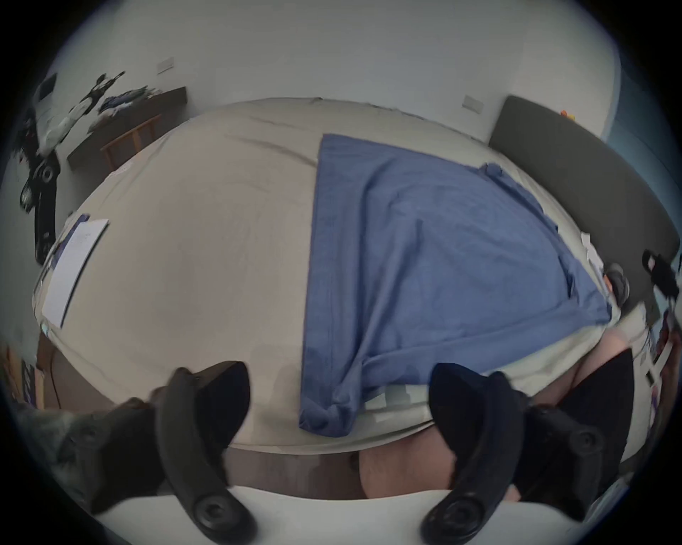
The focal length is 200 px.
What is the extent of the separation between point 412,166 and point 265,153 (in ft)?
0.970

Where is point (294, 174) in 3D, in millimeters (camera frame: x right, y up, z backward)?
(-72, 154, -282)

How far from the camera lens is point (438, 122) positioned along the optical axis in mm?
1048

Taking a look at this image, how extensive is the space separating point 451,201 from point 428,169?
126 mm

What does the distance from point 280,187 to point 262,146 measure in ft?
0.653

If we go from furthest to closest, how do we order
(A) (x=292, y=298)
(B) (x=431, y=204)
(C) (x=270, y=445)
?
(B) (x=431, y=204)
(A) (x=292, y=298)
(C) (x=270, y=445)

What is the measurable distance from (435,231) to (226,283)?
0.244 m

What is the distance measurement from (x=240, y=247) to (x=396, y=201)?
208mm

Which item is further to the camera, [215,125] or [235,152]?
[215,125]

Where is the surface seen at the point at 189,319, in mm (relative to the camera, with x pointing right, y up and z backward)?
(-135, -41, -144)

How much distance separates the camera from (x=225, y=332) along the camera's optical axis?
143mm

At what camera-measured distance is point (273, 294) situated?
167 mm

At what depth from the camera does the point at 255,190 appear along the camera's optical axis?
0.818 feet

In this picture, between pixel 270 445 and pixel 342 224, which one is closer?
pixel 270 445

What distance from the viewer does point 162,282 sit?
0.518 feet

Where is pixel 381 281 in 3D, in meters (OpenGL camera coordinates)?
(0.036, -0.007, -0.181)

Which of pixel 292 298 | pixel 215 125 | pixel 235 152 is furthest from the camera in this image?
pixel 215 125

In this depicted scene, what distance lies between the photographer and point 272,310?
15.8 cm

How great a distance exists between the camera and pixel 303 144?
1.205ft

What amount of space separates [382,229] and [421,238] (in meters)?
0.048

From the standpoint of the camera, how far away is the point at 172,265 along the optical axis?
0.170 metres

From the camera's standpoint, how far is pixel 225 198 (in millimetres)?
236
